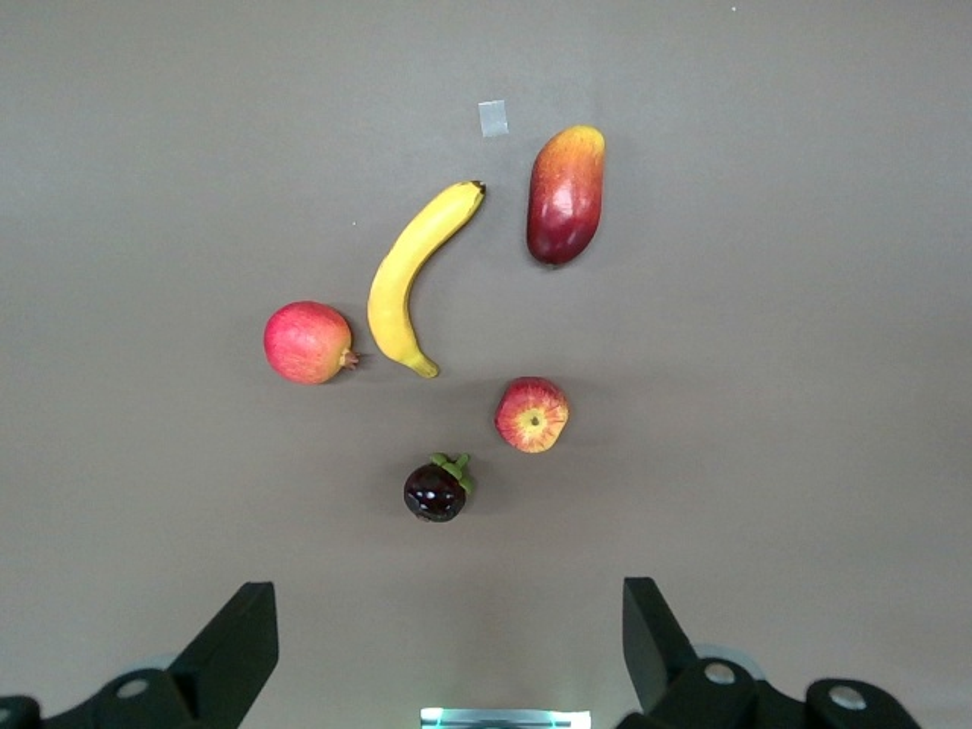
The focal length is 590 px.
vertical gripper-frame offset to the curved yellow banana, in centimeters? Target offset 17.7 cm up.
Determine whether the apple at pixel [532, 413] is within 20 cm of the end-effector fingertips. No.
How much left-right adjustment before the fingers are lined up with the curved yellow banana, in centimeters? Best guess: 2.4 cm to the left.
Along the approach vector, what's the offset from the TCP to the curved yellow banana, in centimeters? 37.7 cm in the pointing direction.
